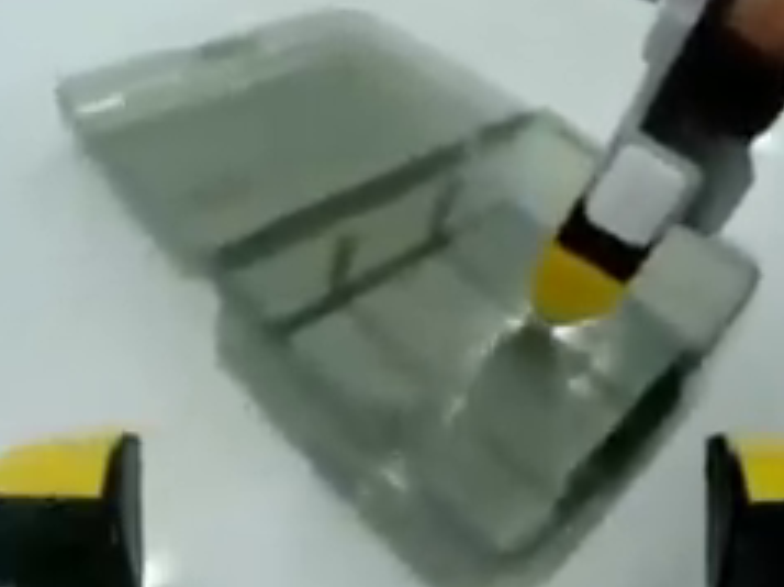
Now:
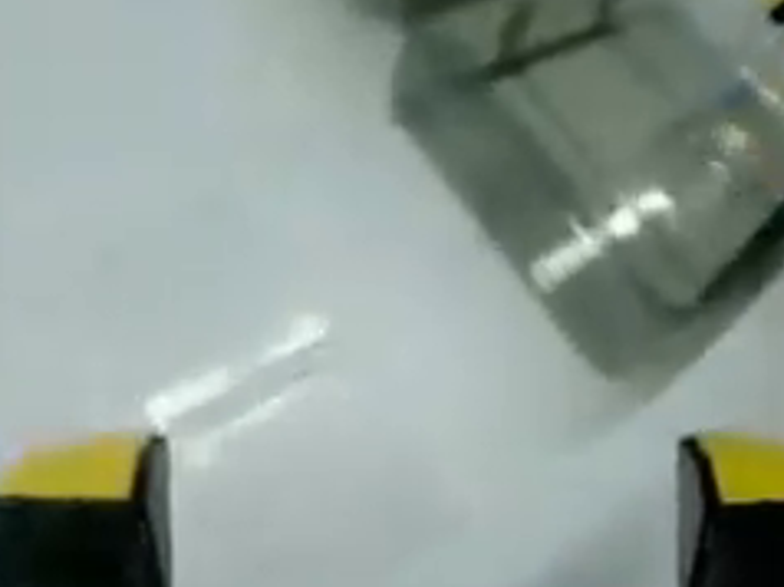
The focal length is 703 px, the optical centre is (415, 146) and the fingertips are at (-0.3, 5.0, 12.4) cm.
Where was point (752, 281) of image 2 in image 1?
[608, 490]
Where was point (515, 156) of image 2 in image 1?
[350, 392]
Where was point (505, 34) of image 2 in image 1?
[333, 267]
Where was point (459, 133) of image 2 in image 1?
[290, 377]
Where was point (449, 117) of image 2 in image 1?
[279, 361]
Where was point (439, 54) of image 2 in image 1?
[263, 299]
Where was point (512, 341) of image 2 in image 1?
[361, 581]
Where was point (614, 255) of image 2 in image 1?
[461, 479]
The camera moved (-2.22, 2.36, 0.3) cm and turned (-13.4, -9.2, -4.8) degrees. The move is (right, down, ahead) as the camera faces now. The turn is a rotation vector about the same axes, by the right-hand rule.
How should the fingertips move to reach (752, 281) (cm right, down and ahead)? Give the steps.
Same point in image 1: (608, 490)
Lens distortion: too large to triangulate
Depth by eye ≈ 21.6 cm
Right of the camera ≈ 11.5 cm
Down from the camera ≈ 4.6 cm
Offset = (right, down, depth) - fingertips = (11.5, 4.6, 21.6) - (-0.3, 5.0, 12.4) = (11.8, -0.4, 9.2) cm
Between the fingers? no
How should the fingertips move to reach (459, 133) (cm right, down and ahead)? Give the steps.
Same point in image 1: (290, 377)
Lens distortion: too large to triangulate
Depth by eye ≈ 20.1 cm
Right of the camera = (x - centre x) · depth / focal length = (459 - 415) · 20.1 / 703 = 1.3 cm
Down from the camera = (y - centre y) · depth / focal length = (133 - 146) · 20.1 / 703 = -0.4 cm
Offset = (right, down, depth) - fingertips = (1.3, -0.4, 20.1) - (-0.3, 5.0, 12.4) = (1.6, -5.4, 7.7) cm
Between the fingers? no
